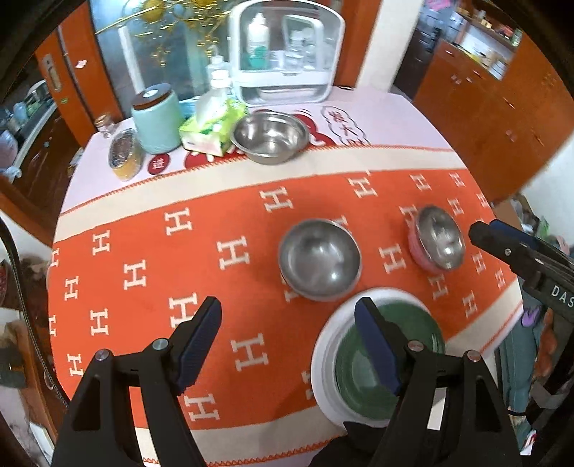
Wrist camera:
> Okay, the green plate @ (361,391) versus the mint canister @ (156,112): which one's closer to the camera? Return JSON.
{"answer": "green plate"}
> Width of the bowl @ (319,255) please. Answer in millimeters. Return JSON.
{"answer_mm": 111}
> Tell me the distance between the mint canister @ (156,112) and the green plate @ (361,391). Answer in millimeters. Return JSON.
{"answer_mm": 575}
